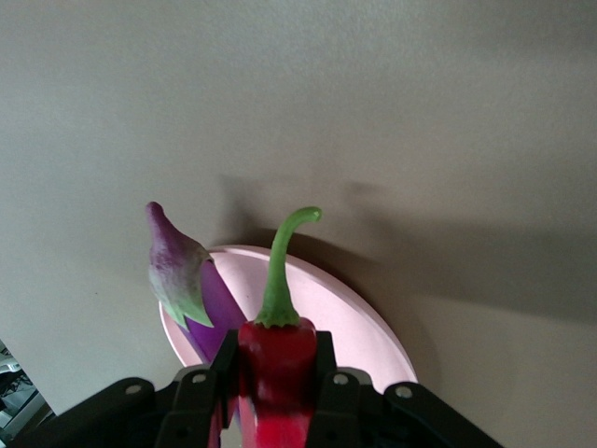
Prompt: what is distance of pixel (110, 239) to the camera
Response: About 12.1 inches

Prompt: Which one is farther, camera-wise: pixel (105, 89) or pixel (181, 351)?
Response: Pixel (181, 351)

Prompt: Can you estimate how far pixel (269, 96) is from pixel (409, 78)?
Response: About 2.7 inches

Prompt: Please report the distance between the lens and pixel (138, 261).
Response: About 12.0 inches

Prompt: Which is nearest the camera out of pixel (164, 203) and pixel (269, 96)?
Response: Pixel (269, 96)

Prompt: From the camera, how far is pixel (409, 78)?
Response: About 5.8 inches

